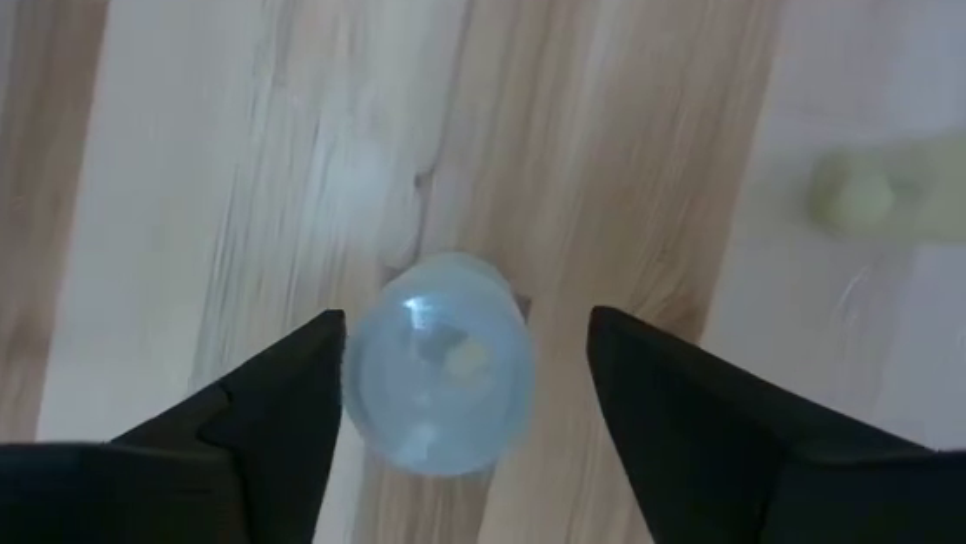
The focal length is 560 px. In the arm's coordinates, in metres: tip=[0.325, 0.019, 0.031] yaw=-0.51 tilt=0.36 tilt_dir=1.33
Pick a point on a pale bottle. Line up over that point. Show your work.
Pale bottle: at (436, 360)
Spot straight below the gripper: (466, 335)
Error right in the image ≈ -0.004 m
Error up in the image ≈ 0.000 m
Image right, in the arm's axes = (cos(yaw), sin(yaw)) = (cos(-0.51), sin(-0.51)) = (0.873, -0.488)
Image up, in the arm's axes = (-sin(yaw), cos(yaw)) = (0.488, 0.873)
Move = error right · image right + error up · image up = -0.004 · (0.873, -0.488) + 0.000 · (0.488, 0.873) = (-0.003, 0.002) m
Goal = tip + move = (0.325, 0.019) + (-0.003, 0.002) = (0.322, 0.021) m
Length of the move = √((-0.003)² + 0.002²) = 0.004 m
Lined up before moving (within 0.02 m)? 0.004 < 0.02, so yes
